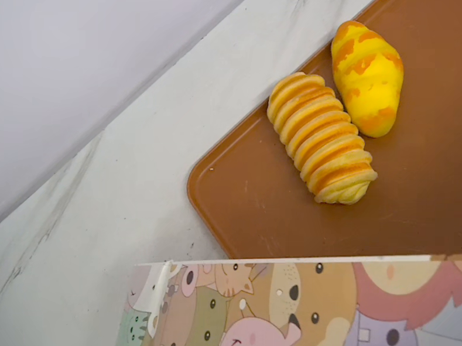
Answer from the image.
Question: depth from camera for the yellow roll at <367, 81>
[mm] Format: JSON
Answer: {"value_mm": 375}

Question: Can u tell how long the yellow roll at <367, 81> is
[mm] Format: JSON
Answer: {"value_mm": 117}

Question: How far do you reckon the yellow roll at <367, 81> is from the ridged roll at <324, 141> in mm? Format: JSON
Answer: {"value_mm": 70}

